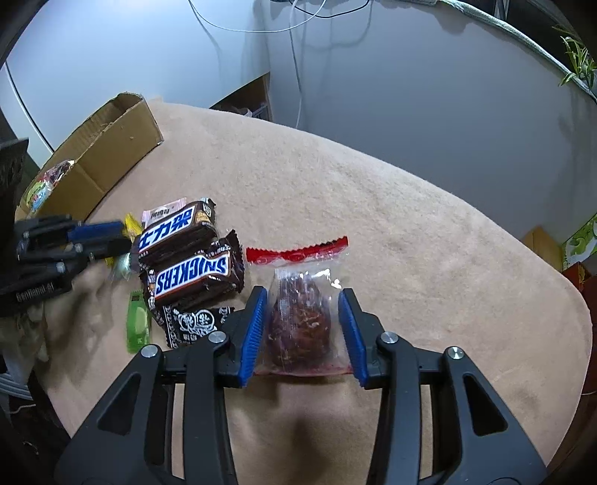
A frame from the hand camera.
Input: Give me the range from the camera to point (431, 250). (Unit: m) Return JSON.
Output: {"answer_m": 0.140}
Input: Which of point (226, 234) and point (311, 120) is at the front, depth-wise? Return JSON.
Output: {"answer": "point (226, 234)"}
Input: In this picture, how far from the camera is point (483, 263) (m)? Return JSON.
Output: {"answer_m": 0.131}
